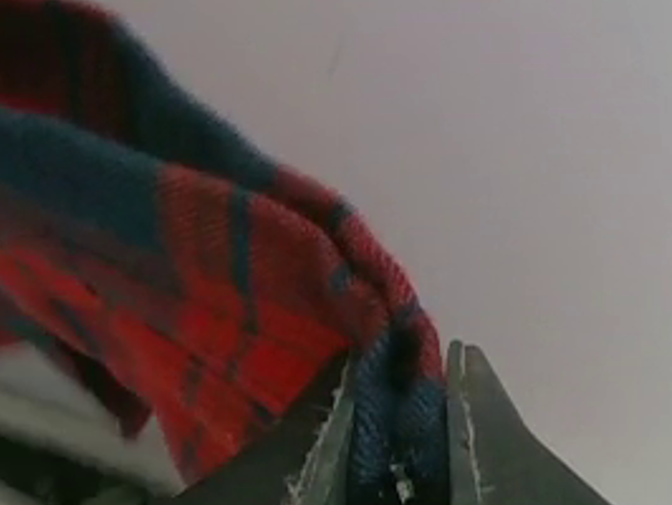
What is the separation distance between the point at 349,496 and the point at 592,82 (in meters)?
0.279

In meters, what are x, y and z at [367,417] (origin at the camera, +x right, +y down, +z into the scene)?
(0.004, 0.021, 0.126)

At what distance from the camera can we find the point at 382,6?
377 mm

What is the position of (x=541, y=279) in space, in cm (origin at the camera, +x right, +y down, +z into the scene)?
(8.6, 1.1, 41.1)

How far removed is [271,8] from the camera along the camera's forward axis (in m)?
0.398

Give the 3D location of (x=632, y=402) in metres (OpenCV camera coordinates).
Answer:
(0.129, 0.065, 0.423)

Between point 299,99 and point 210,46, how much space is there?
0.140ft

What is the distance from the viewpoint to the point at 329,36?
394 mm

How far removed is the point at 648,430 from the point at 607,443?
2.2 cm

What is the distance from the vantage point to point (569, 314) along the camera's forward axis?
41.4 cm

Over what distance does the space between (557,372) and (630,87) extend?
0.458ft

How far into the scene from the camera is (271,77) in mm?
415

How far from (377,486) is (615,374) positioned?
12.67 inches

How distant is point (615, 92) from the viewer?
0.355 metres

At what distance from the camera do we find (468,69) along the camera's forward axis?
375 mm

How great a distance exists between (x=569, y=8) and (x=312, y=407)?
266mm

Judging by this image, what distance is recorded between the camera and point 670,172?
360 mm

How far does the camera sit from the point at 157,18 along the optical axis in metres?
0.422
